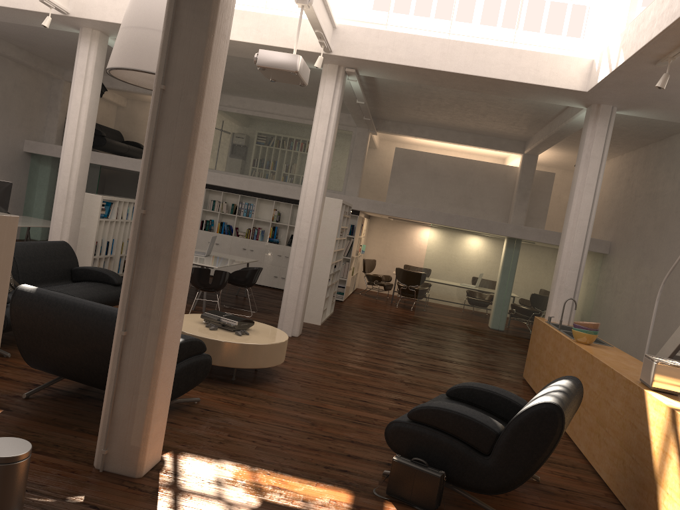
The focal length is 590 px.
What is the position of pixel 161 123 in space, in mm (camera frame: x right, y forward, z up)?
(-1357, 4464, 994)

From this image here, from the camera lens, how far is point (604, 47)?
9.27 metres

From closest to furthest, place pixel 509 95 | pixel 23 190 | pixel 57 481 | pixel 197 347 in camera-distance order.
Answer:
pixel 57 481, pixel 197 347, pixel 509 95, pixel 23 190

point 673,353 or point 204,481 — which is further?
point 673,353

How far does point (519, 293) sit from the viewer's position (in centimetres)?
1609

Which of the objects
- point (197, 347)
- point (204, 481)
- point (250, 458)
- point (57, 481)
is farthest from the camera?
point (197, 347)

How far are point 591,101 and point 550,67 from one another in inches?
44.0

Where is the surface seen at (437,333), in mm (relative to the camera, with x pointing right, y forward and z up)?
(2359, 14277, -1892)

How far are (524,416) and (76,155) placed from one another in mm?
9782

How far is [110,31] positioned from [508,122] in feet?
29.7

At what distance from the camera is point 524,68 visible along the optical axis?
952 cm

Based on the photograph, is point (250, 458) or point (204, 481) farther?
point (250, 458)

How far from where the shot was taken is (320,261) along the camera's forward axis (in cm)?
1247

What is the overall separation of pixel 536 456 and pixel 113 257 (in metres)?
10.8

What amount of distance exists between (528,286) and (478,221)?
2281 mm

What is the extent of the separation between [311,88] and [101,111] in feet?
33.5

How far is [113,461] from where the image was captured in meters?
4.61

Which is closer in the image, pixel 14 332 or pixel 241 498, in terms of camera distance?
pixel 241 498

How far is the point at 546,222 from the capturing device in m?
20.2

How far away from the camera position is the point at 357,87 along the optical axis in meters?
11.7

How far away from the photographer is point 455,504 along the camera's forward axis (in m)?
5.15

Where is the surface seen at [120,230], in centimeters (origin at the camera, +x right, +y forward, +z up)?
(-498, 1335, 55)

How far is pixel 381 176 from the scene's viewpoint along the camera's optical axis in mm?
20857
